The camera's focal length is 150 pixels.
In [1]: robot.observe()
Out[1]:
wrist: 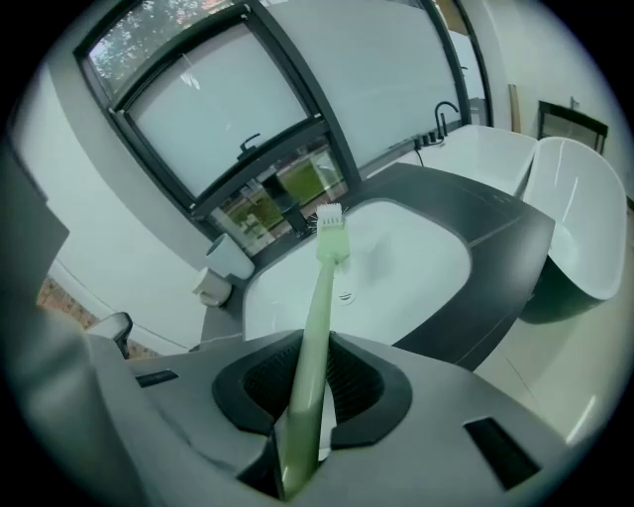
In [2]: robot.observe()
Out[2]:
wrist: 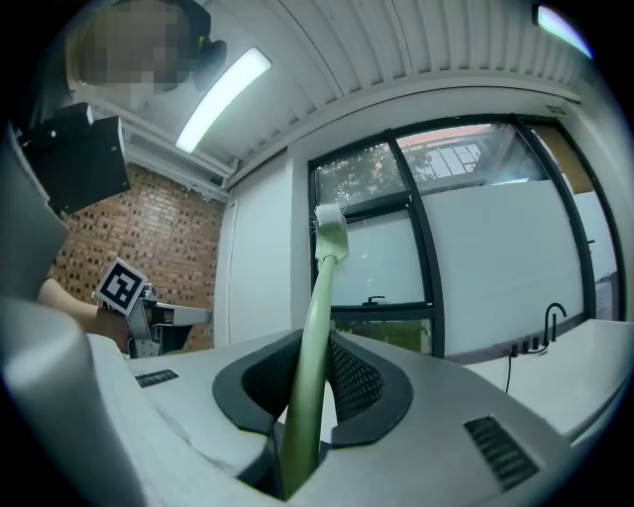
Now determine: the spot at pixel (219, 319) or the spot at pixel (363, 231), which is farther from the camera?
Between the spot at pixel (363, 231) and the spot at pixel (219, 319), the one that lies farther from the camera is the spot at pixel (219, 319).
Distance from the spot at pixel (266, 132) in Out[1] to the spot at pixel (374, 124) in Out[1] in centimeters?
The distance separating the spot at pixel (374, 124) in Out[1] and the spot at pixel (266, 132) in Out[1] is roughly 78.8 centimeters.
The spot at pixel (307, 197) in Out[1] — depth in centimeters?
The scene depth at the spot at pixel (307, 197) in Out[1] is 103.5 centimeters.
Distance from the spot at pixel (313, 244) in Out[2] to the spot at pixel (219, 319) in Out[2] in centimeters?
Between the spot at pixel (219, 319) in Out[2] and the spot at pixel (313, 244) in Out[2], the distance is 157.5 centimeters.
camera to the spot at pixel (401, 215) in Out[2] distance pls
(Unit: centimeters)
The distance from the camera to the spot at pixel (401, 215) in Out[2] is 121.4 centimeters.
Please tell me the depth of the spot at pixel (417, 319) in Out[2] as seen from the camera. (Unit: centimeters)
The spot at pixel (417, 319) in Out[2] appears at a camera distance of 94.0 centimeters.
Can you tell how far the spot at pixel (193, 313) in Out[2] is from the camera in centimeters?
The spot at pixel (193, 313) in Out[2] sits 21.4 centimeters from the camera.
